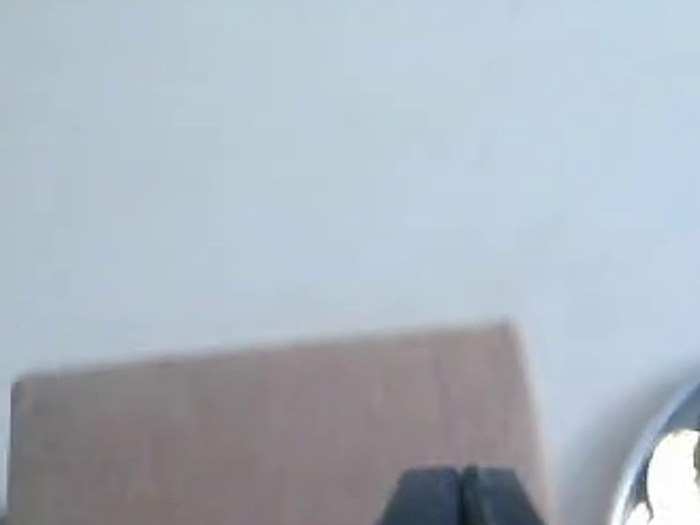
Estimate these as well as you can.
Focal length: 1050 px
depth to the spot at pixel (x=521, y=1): 459 mm
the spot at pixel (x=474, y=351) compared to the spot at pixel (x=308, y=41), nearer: The spot at pixel (x=474, y=351)
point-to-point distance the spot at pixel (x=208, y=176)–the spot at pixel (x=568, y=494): 185 mm
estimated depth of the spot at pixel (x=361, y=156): 428 mm
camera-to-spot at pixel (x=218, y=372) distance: 278 mm
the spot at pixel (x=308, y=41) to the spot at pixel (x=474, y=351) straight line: 210 mm
